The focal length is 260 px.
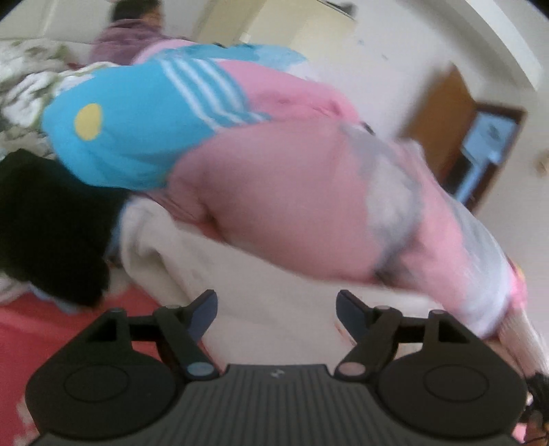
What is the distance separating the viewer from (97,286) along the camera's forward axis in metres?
0.182

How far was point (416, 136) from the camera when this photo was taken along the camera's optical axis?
2.068 meters

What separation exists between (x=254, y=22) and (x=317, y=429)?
224.1 centimetres

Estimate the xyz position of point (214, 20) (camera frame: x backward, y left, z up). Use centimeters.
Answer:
(-145.8, 48.8, 169.4)

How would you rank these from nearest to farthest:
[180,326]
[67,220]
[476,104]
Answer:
[180,326] → [67,220] → [476,104]

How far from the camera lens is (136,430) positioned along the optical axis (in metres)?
0.033

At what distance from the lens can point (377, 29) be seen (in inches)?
65.97

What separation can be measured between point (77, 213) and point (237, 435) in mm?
251

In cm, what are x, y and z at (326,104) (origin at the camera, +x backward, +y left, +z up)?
(-35.3, -7.8, 19.8)

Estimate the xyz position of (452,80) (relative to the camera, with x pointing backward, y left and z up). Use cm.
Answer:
(-159.4, -161.2, 138.7)

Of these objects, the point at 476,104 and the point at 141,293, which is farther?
the point at 476,104

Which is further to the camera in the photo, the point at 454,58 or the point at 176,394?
the point at 454,58

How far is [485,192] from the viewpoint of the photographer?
5.274 feet

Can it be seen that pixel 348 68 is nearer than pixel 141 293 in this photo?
No

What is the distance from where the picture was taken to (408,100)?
2.015m

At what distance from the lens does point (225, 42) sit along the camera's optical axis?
5.173 feet

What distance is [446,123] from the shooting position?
6.300ft

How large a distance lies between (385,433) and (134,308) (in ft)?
0.710

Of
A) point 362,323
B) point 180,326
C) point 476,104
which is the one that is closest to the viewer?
point 180,326

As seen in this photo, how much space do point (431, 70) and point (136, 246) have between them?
2821mm

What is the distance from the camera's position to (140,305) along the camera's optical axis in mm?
198

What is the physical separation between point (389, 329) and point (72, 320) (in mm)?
210

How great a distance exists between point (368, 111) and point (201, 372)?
2.573 meters
